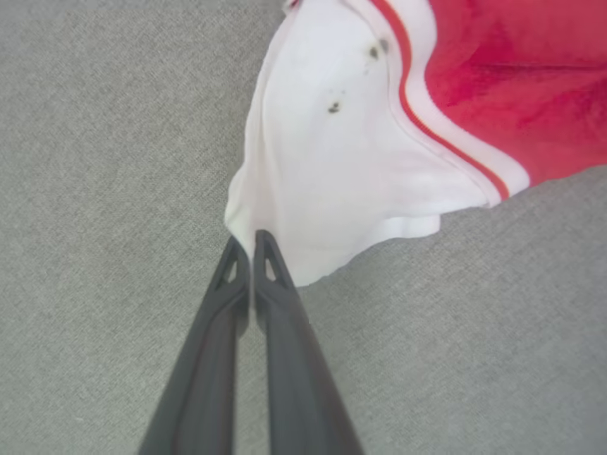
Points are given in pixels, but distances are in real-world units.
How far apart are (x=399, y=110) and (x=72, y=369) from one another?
22.2 cm

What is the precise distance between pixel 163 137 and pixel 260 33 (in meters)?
0.07

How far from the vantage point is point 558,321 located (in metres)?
0.16

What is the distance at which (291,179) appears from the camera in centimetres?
12.6

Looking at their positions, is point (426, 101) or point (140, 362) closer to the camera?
point (426, 101)

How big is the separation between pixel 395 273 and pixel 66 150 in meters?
0.18

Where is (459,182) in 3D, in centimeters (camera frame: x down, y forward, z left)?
(-1.9, 13.7, -6.5)

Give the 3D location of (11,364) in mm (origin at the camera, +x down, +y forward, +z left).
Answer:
(86, 168, 181)

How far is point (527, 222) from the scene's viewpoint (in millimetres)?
148

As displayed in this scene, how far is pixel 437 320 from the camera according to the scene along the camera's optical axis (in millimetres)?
155

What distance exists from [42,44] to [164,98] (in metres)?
0.09

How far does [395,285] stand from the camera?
0.15 m

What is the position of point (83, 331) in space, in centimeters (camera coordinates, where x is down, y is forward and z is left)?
(6.0, 16.2, 12.4)

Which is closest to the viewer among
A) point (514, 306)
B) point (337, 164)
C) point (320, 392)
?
point (320, 392)

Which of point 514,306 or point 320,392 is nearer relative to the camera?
point 320,392

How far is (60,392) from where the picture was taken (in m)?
0.17

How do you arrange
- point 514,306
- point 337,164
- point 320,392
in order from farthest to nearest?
1. point 514,306
2. point 337,164
3. point 320,392

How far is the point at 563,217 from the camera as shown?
14.8cm

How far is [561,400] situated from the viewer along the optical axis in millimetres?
164

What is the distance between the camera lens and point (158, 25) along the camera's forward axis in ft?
0.47

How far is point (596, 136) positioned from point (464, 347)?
4.28 inches

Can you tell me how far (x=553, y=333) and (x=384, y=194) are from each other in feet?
0.35
